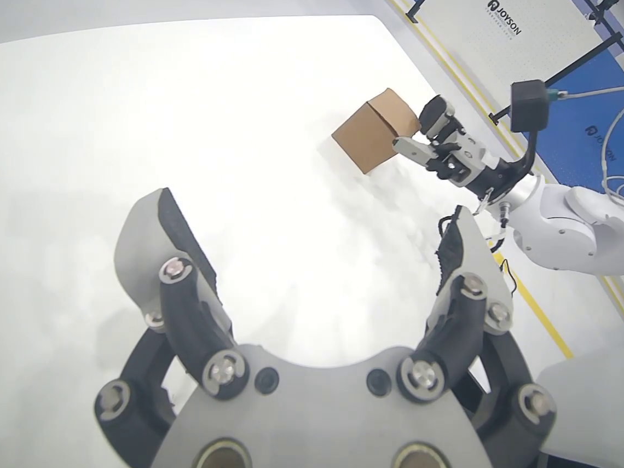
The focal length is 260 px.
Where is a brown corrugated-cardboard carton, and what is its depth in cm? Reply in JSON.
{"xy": [367, 137], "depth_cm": 37.1}
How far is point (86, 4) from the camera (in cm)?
92.1
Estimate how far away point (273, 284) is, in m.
0.267
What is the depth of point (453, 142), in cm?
34.9
